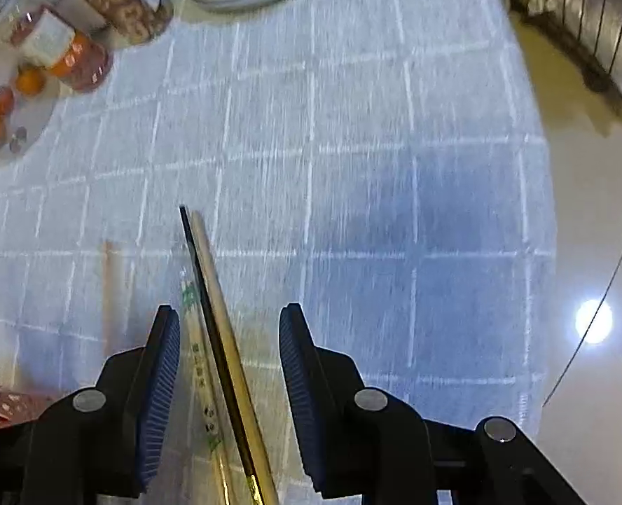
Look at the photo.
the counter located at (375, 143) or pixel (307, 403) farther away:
counter located at (375, 143)
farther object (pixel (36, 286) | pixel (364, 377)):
pixel (36, 286)
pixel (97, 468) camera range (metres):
0.062
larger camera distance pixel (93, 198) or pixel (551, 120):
pixel (551, 120)
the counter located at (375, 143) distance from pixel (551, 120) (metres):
0.360
